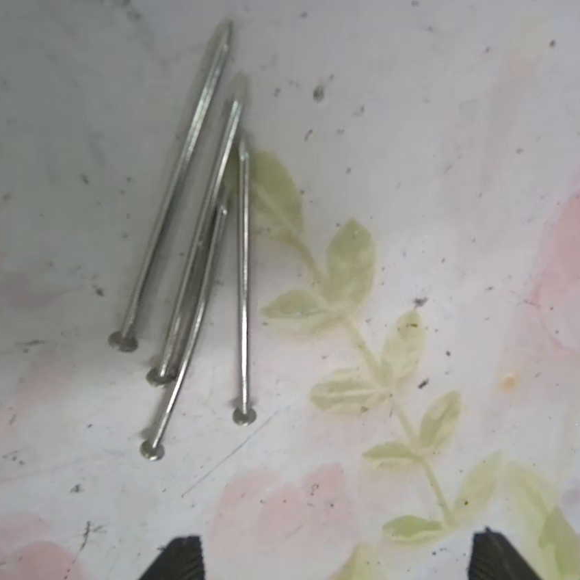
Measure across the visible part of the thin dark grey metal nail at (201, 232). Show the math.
Real size ≈ 7.6 cm
Edges: (158, 384), (246, 80)
Apparent size = √((246 − 158)² + (384 − 80)²) = 316 px
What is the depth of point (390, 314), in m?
0.14
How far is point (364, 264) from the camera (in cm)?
12.8
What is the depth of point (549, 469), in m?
0.19
